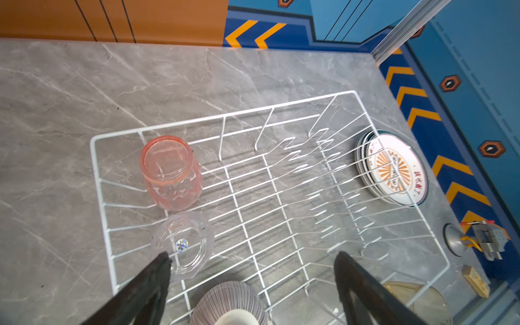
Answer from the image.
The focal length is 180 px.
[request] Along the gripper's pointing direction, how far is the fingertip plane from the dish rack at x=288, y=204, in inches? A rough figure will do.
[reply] Roughly 9in ahead of the tips.
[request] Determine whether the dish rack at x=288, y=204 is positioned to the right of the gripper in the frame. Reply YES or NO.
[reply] YES
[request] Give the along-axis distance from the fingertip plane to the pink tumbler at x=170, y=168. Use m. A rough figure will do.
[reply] About 0.14m.
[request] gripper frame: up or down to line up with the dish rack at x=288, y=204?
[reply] In the tool frame, the vertical direction toward the dish rack at x=288, y=204 is down.
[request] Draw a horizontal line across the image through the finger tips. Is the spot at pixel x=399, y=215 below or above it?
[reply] The spot at pixel x=399, y=215 appears above the finger tips in the image.
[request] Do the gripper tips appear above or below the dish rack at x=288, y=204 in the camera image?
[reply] In the camera image, the gripper tips are below the dish rack at x=288, y=204.
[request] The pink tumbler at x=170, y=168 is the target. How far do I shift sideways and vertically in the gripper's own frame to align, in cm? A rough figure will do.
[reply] It's 10cm left and 2cm down in the gripper's frame.
